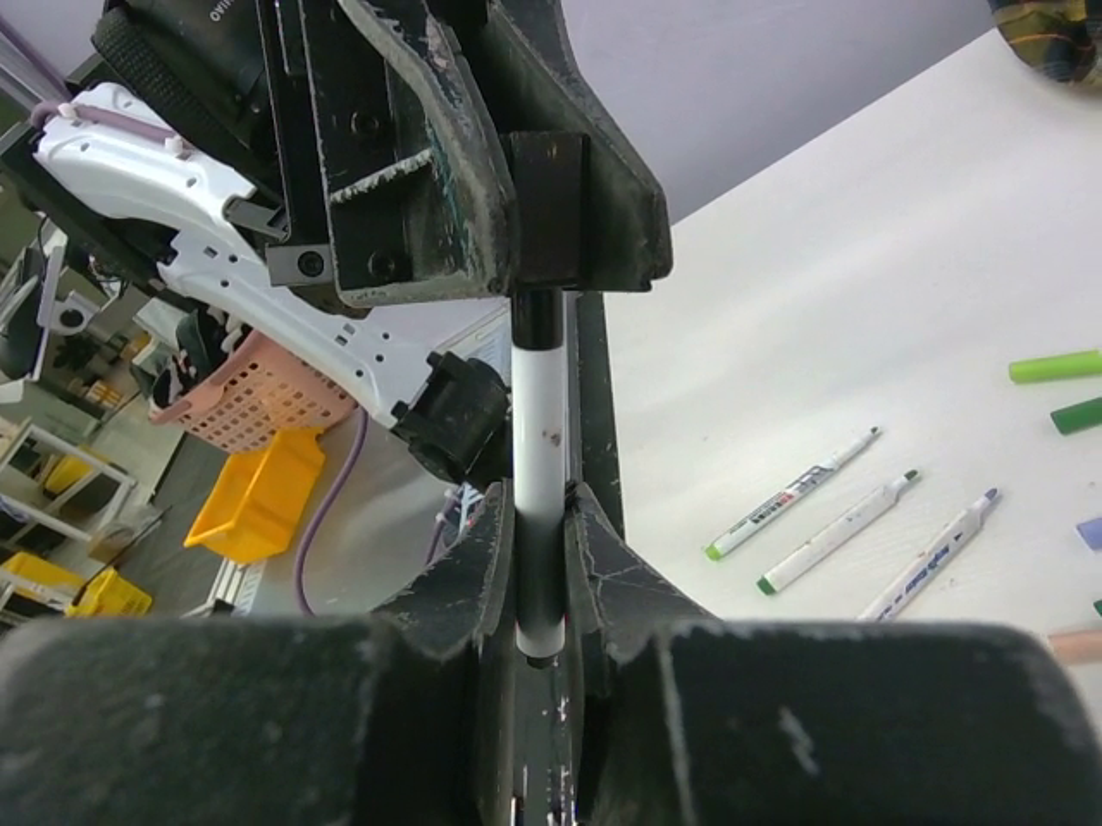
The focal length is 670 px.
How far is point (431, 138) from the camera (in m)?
0.11
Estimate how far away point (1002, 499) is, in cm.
35.0
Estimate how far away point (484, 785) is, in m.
0.07
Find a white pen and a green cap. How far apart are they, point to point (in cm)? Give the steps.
White pen: at (882, 499), depth ~ 38.3 cm
Green cap: at (1085, 362), depth ~ 35.8 cm
Offset across the image ~ 12.4 cm
Depth offset = 38.3 - 35.8 = 2.5 cm
Straight-line distance = sqrt(offset across the image**2 + depth offset**2) = sqrt(12.4**2 + 2.5**2) = 12.6 cm
